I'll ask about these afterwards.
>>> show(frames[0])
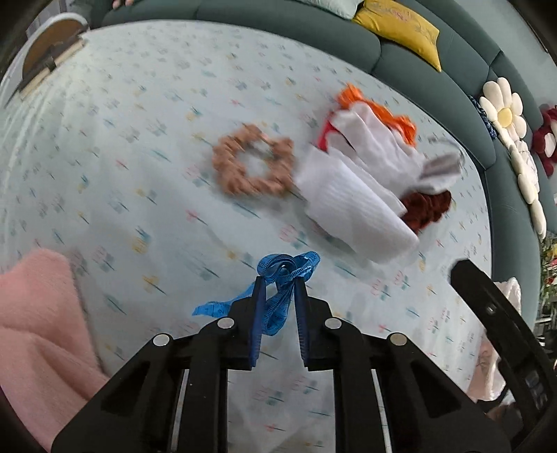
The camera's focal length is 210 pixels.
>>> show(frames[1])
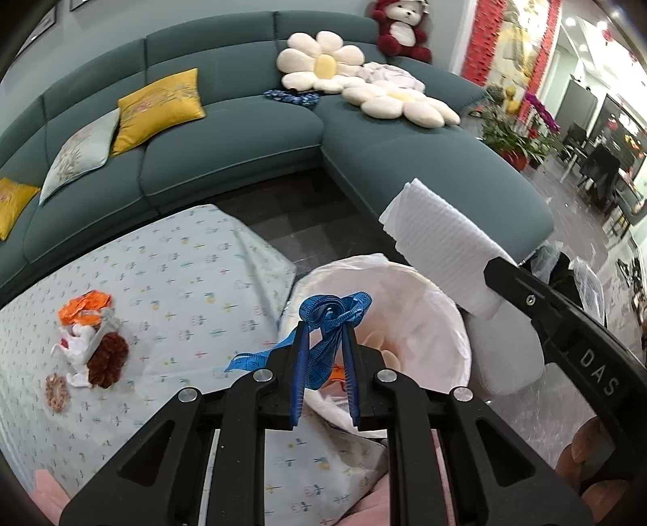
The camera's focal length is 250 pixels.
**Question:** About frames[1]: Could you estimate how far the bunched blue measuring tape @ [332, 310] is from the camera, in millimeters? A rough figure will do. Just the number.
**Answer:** 126

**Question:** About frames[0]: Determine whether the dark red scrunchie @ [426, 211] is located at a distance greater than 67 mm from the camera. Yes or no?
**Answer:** yes

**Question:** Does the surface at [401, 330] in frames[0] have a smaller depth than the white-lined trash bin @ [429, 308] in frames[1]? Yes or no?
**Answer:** yes

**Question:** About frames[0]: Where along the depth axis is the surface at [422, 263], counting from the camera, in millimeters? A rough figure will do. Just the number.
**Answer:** 198

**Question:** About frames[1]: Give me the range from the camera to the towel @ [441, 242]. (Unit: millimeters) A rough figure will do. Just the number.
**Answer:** 140

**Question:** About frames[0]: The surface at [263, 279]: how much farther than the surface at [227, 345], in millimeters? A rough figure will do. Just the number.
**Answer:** 44

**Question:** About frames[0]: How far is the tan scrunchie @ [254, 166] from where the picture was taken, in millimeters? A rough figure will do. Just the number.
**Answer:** 185

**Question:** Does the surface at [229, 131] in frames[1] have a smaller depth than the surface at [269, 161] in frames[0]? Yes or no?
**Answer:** no

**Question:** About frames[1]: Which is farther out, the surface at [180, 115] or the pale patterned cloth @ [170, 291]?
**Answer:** surface at [180, 115]

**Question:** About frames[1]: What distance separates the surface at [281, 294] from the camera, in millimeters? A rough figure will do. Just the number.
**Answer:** 566

